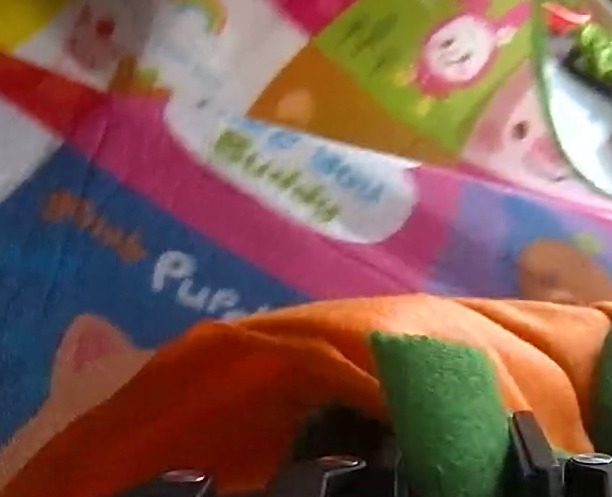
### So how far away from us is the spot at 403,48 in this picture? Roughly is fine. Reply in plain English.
Close to 63 centimeters.

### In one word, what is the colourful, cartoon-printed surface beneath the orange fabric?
Mat

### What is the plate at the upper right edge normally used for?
Serving food

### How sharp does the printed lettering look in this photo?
It looks soft and somewhat blurry.

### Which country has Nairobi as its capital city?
Kenya

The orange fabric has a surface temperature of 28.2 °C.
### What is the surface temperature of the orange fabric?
28.2 °C

